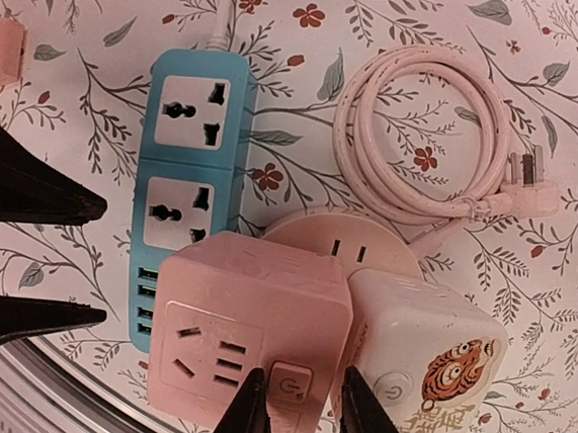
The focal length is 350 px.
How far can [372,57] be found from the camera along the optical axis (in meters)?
0.175

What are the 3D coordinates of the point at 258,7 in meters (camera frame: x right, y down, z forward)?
(-0.018, -0.120, 0.173)

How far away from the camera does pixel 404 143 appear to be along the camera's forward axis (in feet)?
0.591

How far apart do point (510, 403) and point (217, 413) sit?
228 mm

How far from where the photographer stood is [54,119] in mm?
184

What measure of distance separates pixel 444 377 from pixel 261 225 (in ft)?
0.395

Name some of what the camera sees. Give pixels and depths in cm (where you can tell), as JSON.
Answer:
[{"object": "blue power strip", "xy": [186, 166], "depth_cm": 15.5}, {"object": "coiled pink cable", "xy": [419, 136]}, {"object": "pink cube socket", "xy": [247, 333], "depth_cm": 9.6}, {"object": "loose plug", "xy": [525, 191], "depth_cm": 15.1}]

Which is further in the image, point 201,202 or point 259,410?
point 201,202

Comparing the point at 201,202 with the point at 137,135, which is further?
the point at 137,135

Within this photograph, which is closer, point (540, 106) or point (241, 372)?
point (241, 372)

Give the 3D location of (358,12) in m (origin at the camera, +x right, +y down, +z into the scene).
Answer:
(0.040, -0.117, 0.172)

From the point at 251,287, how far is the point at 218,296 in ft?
0.034

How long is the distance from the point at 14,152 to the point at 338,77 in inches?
6.20

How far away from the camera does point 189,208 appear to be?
157 millimetres

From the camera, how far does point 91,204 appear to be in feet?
0.356

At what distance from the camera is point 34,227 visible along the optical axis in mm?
193

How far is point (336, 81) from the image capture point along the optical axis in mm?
177

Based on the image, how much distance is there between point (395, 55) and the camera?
0.538ft
